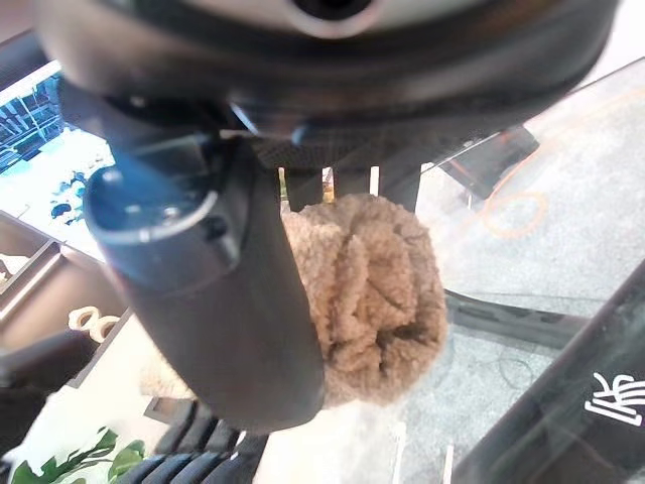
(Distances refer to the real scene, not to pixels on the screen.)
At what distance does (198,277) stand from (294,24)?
0.04 metres

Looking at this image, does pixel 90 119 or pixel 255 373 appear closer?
pixel 90 119

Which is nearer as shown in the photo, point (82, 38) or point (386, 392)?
point (82, 38)

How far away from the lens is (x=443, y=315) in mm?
82

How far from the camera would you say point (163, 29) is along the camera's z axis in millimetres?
42

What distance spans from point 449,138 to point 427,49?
2.0 centimetres

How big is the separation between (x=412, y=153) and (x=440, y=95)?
0.02m

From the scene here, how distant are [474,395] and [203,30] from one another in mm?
711

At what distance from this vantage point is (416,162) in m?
0.07

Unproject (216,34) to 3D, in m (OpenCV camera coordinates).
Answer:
(-0.015, -0.030, 0.042)

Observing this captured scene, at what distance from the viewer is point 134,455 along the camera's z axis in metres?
1.11

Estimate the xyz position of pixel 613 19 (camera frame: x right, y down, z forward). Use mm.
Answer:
(45, -36, 46)

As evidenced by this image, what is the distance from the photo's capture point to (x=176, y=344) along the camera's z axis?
66 mm

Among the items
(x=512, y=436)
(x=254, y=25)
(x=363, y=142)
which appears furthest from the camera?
(x=512, y=436)

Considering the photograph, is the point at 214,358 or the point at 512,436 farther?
the point at 512,436

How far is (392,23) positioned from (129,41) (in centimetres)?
3.7

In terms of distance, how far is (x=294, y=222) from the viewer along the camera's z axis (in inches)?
3.29

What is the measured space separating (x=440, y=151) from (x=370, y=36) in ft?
0.11

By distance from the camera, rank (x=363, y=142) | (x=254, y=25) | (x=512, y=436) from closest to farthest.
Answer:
1. (x=254, y=25)
2. (x=363, y=142)
3. (x=512, y=436)

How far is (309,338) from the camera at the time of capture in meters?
0.08

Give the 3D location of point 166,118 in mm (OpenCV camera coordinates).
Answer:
(-27, -23, 53)

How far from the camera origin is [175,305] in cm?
6.1

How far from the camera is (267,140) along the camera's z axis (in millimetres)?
64
